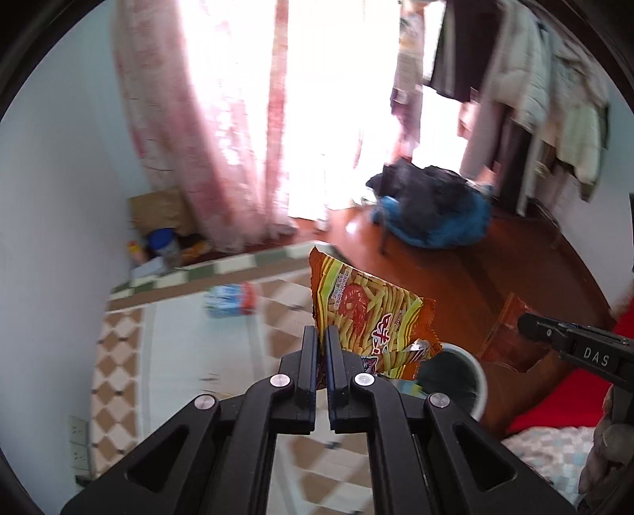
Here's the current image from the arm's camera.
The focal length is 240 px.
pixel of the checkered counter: 119,356
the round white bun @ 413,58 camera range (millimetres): Can't see any round white bun
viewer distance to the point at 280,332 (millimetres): 389
